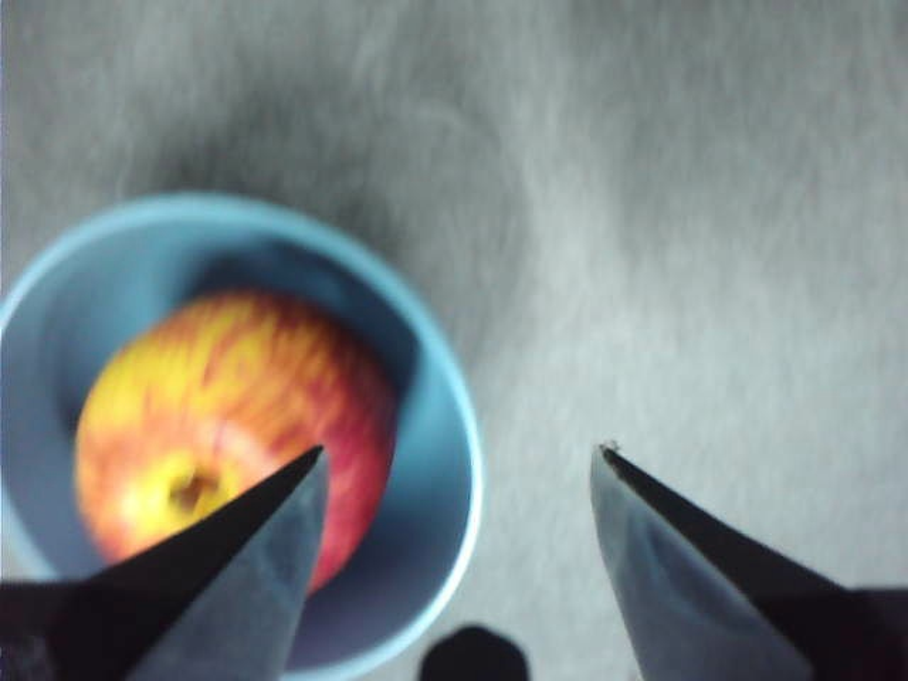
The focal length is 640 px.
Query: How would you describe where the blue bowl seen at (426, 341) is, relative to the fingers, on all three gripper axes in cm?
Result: Left 1.0 centimetres, up 1.3 centimetres and forward 3.6 centimetres
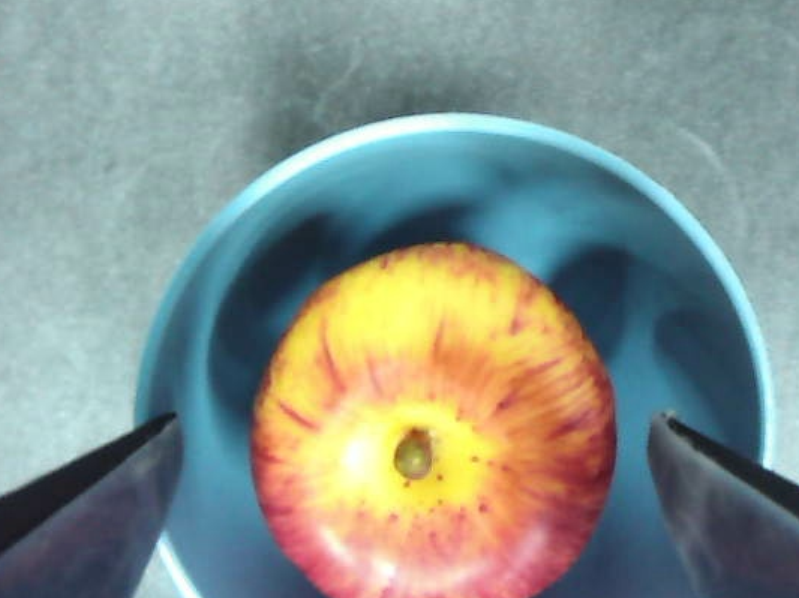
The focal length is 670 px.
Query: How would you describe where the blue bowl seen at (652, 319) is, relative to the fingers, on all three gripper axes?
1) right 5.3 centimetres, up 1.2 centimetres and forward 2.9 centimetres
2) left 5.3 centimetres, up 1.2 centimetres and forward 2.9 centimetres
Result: 1
